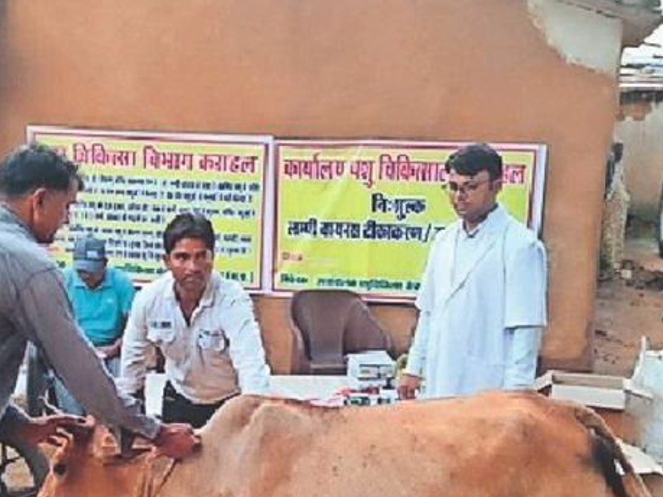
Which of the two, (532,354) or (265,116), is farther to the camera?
(265,116)

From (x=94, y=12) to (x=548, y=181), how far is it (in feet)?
11.5

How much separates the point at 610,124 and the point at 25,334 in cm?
563

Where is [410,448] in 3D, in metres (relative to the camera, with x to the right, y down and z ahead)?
(0.29, 0.73, 4.26)

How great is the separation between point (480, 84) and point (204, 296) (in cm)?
382

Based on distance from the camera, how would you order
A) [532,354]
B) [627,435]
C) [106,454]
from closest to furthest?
[106,454] → [532,354] → [627,435]

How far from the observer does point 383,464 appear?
423 cm

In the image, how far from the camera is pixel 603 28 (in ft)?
27.0

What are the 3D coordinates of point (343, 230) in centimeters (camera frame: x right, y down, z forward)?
(8, -13, 861)

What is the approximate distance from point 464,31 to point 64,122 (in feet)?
9.91

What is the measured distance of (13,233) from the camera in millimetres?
3571

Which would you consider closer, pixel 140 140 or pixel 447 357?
pixel 447 357

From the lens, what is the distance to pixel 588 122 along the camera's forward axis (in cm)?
830

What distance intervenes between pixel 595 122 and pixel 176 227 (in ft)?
13.6

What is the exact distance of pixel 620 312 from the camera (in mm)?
13132

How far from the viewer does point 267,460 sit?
4.21 metres

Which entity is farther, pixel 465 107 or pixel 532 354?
pixel 465 107

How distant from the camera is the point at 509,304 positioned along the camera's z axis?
5248 mm

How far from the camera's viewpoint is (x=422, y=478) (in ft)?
13.8

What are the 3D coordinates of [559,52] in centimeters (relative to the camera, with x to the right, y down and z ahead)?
(155, -133, 829)

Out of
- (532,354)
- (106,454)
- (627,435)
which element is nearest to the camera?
(106,454)

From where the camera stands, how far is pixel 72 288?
265 inches

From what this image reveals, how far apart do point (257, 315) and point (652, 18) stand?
3.40 metres
